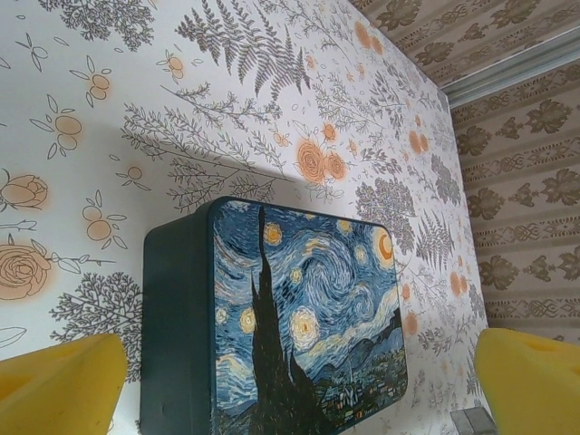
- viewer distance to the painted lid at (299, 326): 0.192 m
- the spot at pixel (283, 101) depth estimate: 0.341 m
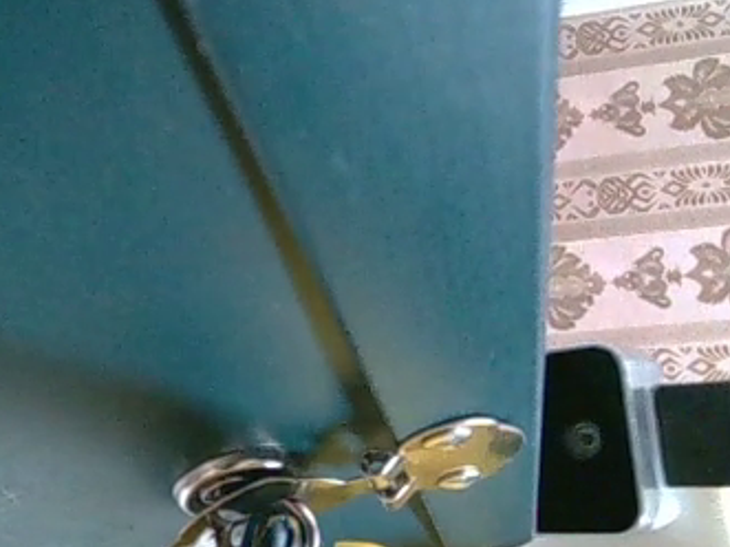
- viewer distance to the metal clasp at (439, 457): 0.089 m
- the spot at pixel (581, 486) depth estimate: 0.195 m
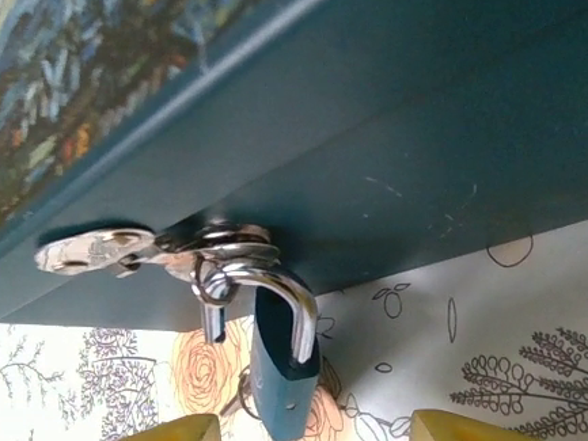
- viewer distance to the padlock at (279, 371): 0.100 m
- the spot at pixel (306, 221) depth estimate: 0.084 m
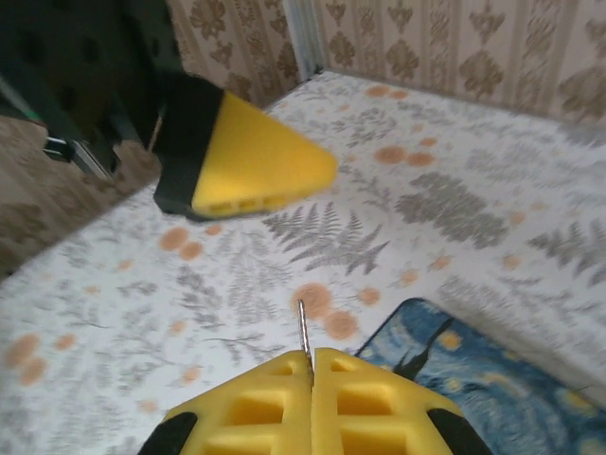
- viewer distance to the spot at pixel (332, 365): 0.082 m
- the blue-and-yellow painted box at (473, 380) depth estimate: 0.212 m
